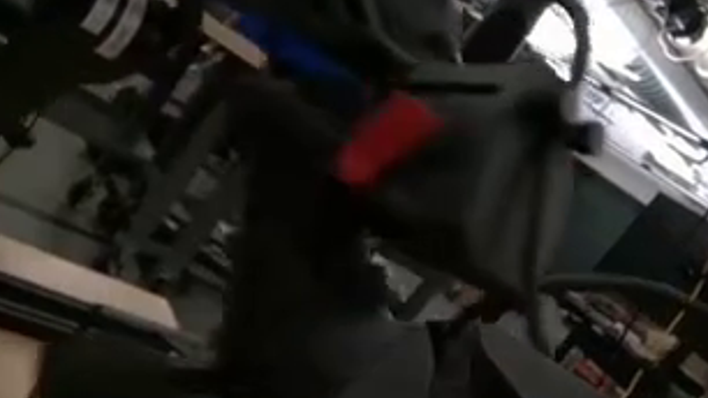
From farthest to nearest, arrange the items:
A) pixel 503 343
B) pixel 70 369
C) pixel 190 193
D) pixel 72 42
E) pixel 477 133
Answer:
1. pixel 190 193
2. pixel 72 42
3. pixel 70 369
4. pixel 477 133
5. pixel 503 343

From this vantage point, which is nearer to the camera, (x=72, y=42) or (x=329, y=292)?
(x=329, y=292)

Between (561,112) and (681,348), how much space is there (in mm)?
2451

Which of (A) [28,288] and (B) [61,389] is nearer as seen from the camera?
(B) [61,389]

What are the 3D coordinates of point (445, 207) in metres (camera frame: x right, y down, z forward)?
(0.030, 0.003, 0.244)

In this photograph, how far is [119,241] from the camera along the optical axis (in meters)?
2.891

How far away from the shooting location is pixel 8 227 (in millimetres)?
2614

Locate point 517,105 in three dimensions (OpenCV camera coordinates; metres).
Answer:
(0.057, -0.033, 0.263)

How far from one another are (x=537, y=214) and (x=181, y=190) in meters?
2.695

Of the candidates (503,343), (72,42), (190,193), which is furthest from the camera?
(190,193)

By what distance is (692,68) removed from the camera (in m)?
4.981

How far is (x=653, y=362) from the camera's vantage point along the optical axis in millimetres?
2451

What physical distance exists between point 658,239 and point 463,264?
2749 mm

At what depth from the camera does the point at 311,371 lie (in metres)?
0.288

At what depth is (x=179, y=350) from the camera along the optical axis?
0.893m

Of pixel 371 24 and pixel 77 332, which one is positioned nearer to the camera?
pixel 371 24

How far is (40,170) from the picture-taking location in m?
3.177

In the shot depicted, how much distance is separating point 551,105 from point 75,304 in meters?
0.714

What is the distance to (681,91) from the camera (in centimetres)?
503.5

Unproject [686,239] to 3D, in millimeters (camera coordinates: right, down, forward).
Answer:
(1187, 145, 2648)

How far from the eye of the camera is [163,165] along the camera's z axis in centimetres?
288.9

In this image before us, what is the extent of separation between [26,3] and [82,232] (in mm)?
2080

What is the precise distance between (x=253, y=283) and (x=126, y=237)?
8.897 ft
